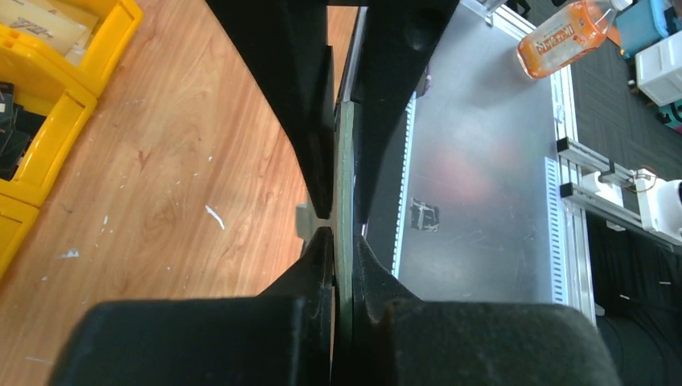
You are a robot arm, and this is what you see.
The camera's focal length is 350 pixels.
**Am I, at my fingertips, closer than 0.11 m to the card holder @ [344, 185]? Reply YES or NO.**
YES.

